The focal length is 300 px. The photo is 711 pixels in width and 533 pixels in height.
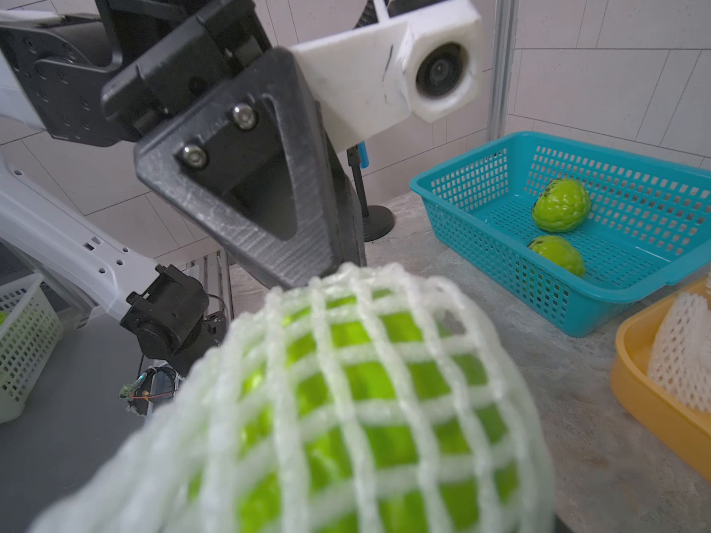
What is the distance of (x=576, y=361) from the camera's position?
342 millimetres

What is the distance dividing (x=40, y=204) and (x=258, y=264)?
381mm

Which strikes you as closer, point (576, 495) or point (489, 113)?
point (576, 495)

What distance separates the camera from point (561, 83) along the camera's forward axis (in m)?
0.615

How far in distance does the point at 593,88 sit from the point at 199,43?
715 mm

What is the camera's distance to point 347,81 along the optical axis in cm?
11.2

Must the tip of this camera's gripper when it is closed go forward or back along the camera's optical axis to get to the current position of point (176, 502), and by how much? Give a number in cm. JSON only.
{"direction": "back", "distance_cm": 4.4}

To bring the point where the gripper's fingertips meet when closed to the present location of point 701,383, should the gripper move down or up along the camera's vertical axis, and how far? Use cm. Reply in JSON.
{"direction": "down", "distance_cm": 4.5}

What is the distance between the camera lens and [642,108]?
50.6cm

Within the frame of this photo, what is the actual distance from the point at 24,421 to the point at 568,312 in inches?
30.57

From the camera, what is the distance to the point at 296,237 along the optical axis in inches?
3.24

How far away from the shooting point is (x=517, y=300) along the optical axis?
423 mm

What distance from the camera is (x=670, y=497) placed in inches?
9.53

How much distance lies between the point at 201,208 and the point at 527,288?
398 mm

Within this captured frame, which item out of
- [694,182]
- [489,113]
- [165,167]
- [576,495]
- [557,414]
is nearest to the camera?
[165,167]

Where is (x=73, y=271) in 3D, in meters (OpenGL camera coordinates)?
(-0.305, -0.005, -0.320)

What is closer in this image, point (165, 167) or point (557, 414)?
point (165, 167)

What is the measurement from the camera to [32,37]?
15.3cm

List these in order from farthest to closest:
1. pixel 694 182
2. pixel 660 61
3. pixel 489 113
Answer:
pixel 489 113 > pixel 660 61 > pixel 694 182

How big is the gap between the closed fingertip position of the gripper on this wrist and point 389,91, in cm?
12.0

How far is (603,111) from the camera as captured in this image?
0.559 metres

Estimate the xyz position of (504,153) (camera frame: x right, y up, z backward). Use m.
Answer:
(0.278, 0.195, -0.573)

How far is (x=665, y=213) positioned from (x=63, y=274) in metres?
0.741

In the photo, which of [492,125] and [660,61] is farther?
[492,125]

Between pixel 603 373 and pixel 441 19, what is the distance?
37.9 centimetres

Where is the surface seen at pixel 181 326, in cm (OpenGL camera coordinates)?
(-21.9, -7.1, -37.2)

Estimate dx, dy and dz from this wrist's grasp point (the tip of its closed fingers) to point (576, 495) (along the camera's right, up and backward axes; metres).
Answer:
(0.195, -0.133, -0.162)
